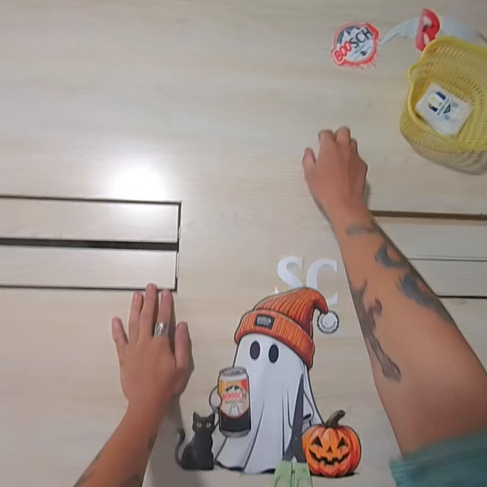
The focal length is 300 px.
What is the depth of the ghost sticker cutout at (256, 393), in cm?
48.3
